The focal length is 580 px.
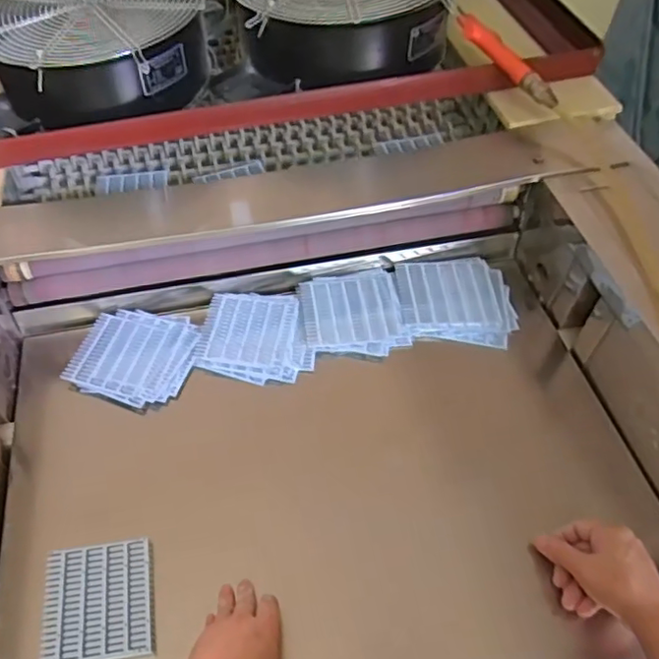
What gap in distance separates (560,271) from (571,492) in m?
0.276

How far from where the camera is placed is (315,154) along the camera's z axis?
2.917 feet

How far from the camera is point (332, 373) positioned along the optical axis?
101.2 centimetres

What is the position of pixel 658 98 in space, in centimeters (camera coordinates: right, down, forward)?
(105.3, -73.7, 209.2)

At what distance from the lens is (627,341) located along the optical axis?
65.7 centimetres

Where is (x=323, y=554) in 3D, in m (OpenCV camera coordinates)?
(-0.012, 0.386, 0.967)

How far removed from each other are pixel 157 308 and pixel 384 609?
59.7 cm

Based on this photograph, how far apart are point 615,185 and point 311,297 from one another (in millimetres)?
388

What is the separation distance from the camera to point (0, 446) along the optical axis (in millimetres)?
614

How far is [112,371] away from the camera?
0.692m

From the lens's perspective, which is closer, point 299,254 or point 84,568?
point 84,568

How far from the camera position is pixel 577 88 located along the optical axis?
0.909 m

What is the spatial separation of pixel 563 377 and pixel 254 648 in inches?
20.36

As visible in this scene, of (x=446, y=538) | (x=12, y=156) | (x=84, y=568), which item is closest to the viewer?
(x=84, y=568)

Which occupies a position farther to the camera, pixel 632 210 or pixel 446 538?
pixel 446 538

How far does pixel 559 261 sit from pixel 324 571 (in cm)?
60.5

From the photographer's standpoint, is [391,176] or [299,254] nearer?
[299,254]

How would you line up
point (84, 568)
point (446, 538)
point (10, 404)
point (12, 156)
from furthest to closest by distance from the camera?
point (446, 538), point (12, 156), point (10, 404), point (84, 568)

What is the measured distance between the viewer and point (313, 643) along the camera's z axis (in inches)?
36.22

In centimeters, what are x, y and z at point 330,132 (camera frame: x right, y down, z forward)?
(-0.2, -30.1, 92.8)

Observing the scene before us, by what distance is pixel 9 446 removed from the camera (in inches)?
24.85

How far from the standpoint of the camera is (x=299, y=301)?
77.2 centimetres

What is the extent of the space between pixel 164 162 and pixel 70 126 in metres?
0.141
